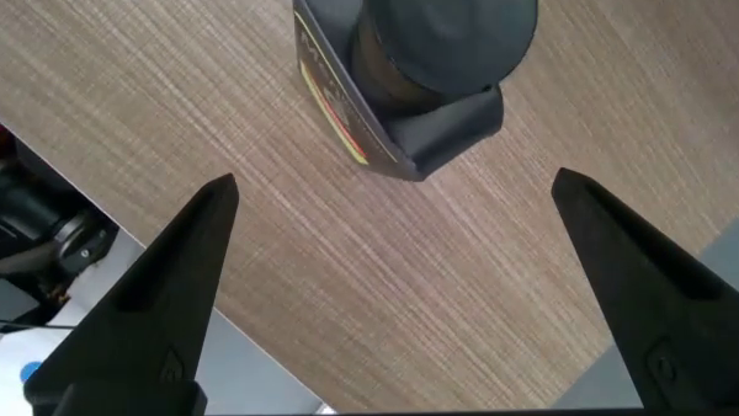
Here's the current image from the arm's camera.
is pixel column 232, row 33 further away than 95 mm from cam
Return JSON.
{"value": true}
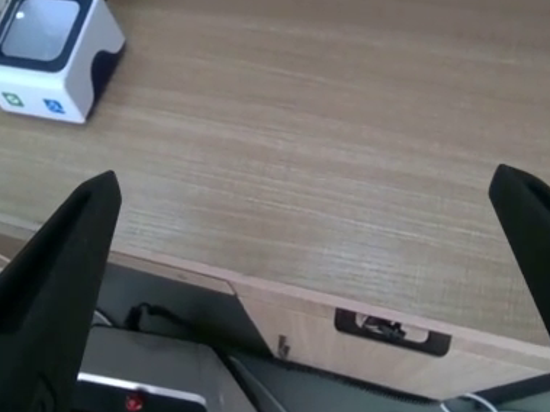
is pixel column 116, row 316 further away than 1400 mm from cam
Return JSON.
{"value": false}
